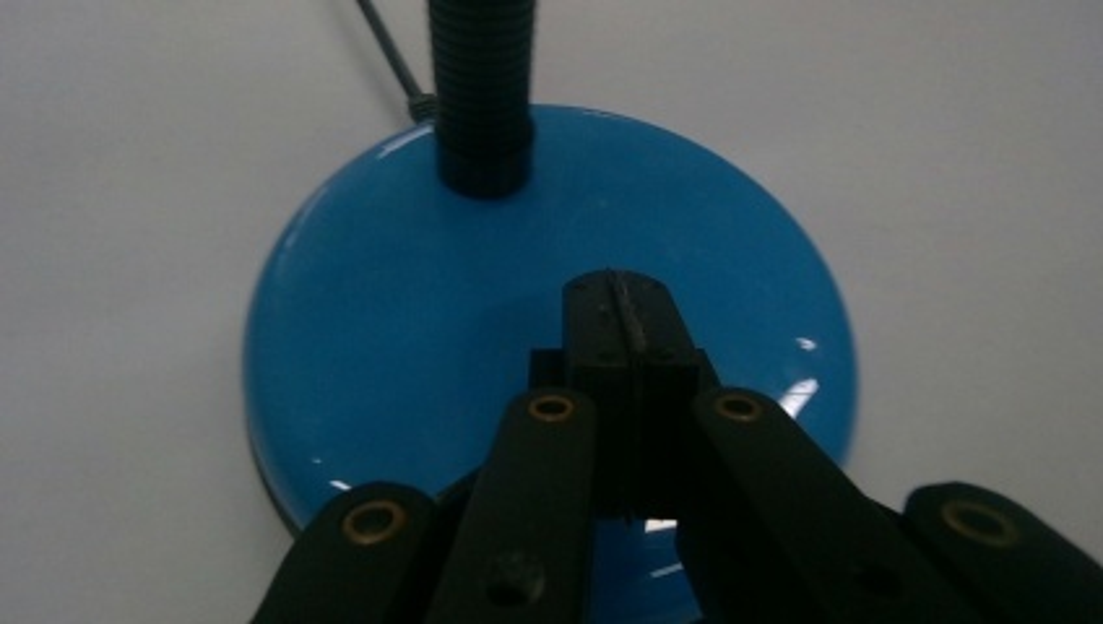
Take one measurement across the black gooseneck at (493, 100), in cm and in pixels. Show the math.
Physical span ≈ 2.0 cm
Opposite edges: (435, 100), (529, 100)
Span in the image = 529 - 435 = 94 px
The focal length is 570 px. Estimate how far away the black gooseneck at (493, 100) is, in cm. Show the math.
Depth = focal length * physical span / span in the image = 570 * 2.0 / 94 = 12.1 cm
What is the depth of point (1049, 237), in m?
0.183
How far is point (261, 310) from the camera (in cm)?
11.9
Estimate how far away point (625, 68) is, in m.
0.220
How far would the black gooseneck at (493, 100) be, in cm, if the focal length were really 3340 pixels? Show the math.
Depth = focal length * physical span / span in the image = 3340 * 2.0 / 94 = 71.1 cm
